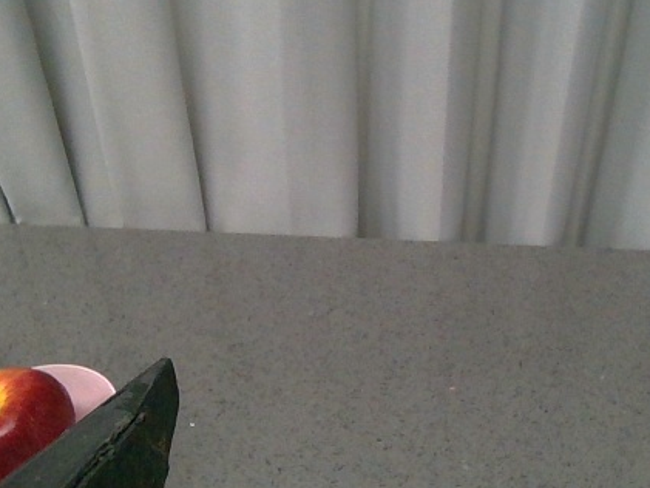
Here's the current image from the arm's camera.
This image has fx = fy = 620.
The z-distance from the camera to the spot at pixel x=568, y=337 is 54 cm.
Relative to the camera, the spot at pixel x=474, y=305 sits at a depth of 58 cm.
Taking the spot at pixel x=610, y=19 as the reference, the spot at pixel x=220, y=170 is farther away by 11 cm.
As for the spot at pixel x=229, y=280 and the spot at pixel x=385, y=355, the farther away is the spot at pixel x=229, y=280.
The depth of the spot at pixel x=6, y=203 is 74 cm.
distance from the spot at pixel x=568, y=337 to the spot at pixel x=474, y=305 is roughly 9 cm
